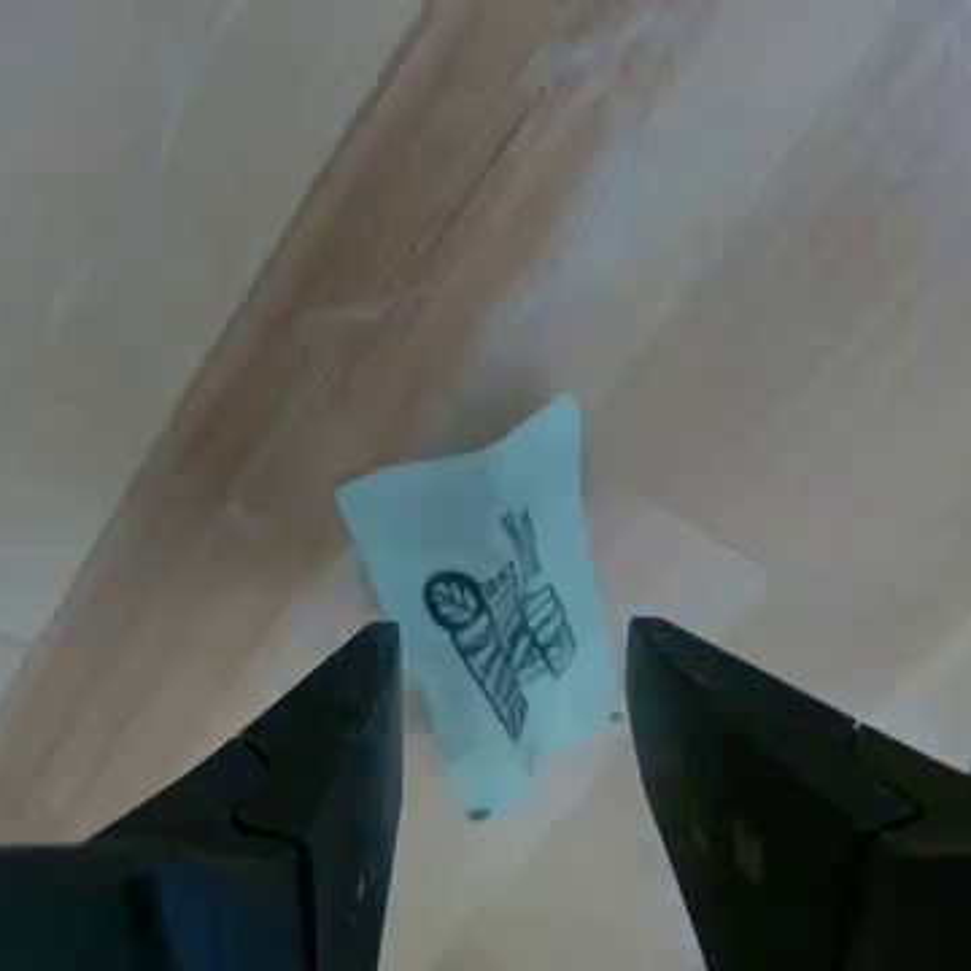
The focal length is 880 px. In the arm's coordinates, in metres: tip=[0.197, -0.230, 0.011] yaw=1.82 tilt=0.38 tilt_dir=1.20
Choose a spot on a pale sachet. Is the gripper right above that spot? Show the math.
Pale sachet: pixel (476, 581)
Going straight down, the gripper lands at: (477, 594)
Gap right in the picture ≈ 0.000 m
Gap up in the picture ≈ 0.002 m
Picture right, in the arm's axes = (cos(yaw), sin(yaw)) = (cos(1.82), sin(1.82)) = (-0.247, 0.969)
Picture up, in the arm's axes = (-sin(yaw), cos(yaw)) = (-0.969, -0.247)
Move = gap right × picture right + gap up × picture up = 0.000 × (-0.247, 0.969) + 0.002 × (-0.969, -0.247) = (-0.002, 0.000) m
New position = tip + move = (0.197, -0.230) + (-0.002, 0.000) = (0.195, -0.230) m
Length of the move = √((-0.002)² + 0.000²) = 0.002 m
Lined up (within 0.02 m)? 0.002 < 0.02, so yes
